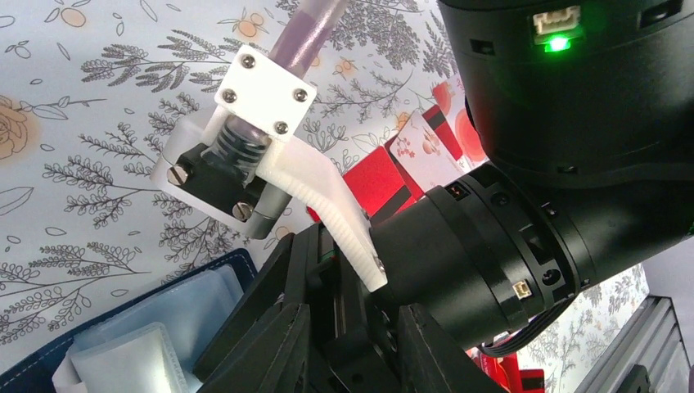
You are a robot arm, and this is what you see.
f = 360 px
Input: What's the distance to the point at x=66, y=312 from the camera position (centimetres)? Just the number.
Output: 14.8
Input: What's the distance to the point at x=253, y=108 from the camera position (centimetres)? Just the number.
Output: 8.4
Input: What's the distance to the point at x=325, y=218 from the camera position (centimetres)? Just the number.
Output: 10.3
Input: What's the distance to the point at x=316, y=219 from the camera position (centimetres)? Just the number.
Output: 22.6
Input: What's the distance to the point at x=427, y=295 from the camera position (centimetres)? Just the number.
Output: 11.0
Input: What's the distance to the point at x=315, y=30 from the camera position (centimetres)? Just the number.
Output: 8.3
